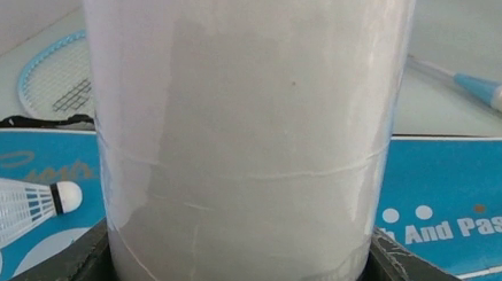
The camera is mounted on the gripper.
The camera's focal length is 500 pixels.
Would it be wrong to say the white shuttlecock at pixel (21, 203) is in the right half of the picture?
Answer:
yes
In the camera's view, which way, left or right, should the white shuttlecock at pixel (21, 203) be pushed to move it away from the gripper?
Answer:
left
